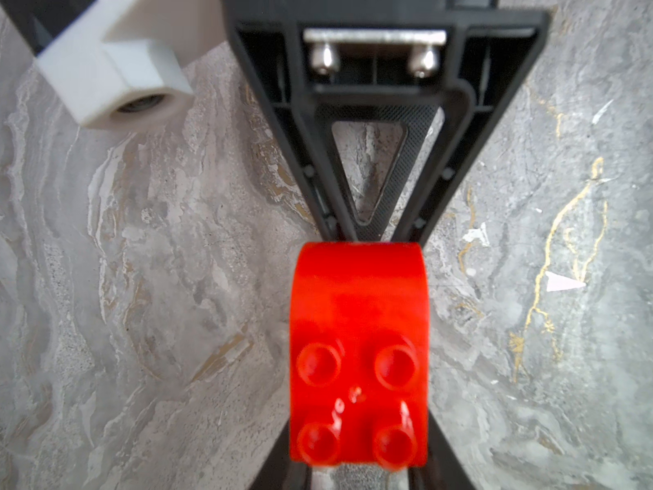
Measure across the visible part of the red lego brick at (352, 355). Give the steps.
Real span ~ 3.3 cm
Endpoints: (290, 355), (427, 357)
Span in the image = sqrt((427 - 290)**2 + (357 - 355)**2) = 137 px
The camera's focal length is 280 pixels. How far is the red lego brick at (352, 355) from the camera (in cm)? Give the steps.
Distance = focal length * real span / span in the image = 280 * 3.3 / 137 = 6.7 cm
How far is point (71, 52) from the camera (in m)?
0.073
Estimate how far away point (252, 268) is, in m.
0.170
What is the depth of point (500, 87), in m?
0.062
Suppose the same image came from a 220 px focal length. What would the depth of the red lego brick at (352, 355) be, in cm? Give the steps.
Distance = focal length * real span / span in the image = 220 * 3.3 / 137 = 5.3 cm
